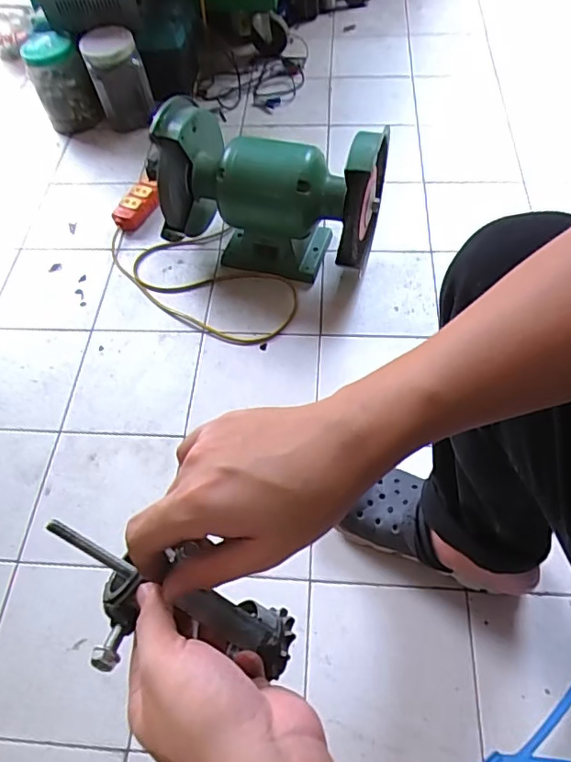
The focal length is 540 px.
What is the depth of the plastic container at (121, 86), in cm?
122.6
